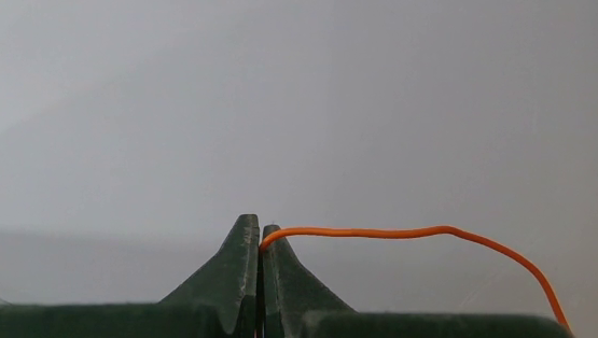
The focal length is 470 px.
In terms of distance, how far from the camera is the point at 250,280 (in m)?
0.094

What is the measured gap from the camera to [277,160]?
0.456 meters

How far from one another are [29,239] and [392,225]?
0.414 meters

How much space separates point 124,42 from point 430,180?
31.4 centimetres

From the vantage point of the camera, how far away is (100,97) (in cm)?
44.2

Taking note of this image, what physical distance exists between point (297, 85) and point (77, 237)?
0.310 meters

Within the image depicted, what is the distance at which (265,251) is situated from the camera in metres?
0.115

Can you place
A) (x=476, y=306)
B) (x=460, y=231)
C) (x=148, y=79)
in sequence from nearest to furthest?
1. (x=148, y=79)
2. (x=460, y=231)
3. (x=476, y=306)

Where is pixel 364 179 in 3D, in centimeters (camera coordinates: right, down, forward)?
(6.2, 1.0, 45.7)

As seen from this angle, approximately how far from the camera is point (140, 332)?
0.106ft

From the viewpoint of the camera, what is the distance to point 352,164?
452mm

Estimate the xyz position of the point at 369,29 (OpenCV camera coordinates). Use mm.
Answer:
(58, -118, 400)

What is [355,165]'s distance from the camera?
0.452 m

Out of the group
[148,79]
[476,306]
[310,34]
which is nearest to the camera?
[310,34]

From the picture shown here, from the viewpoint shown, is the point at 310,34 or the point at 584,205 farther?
the point at 584,205

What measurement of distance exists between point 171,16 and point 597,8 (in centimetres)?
34.7

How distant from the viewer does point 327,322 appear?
3.5cm

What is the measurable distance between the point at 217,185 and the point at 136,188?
0.089 m

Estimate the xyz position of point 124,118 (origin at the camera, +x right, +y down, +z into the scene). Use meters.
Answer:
(-0.173, -0.049, 0.449)

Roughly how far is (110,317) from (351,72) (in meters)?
0.399

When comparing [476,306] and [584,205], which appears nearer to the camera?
[584,205]

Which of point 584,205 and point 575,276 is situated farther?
point 575,276

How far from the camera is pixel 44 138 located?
1.524 ft
